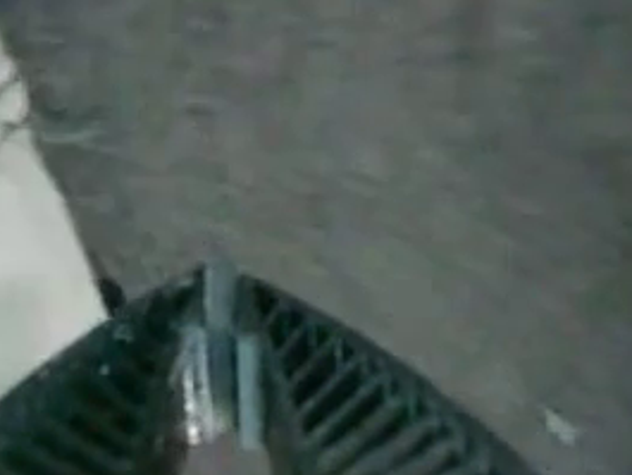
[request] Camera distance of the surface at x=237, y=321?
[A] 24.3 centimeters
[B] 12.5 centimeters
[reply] [B]
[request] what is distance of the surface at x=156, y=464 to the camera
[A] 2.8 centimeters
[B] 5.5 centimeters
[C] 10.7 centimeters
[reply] [C]
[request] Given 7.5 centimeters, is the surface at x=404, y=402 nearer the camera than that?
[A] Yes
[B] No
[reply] [B]
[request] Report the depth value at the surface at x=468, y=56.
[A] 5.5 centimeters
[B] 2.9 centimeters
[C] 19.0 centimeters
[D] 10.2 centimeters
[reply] [C]
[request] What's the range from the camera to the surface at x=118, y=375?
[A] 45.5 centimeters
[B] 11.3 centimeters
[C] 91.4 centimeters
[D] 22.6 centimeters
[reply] [B]
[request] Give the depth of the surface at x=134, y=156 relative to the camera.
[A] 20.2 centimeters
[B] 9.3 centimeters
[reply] [A]
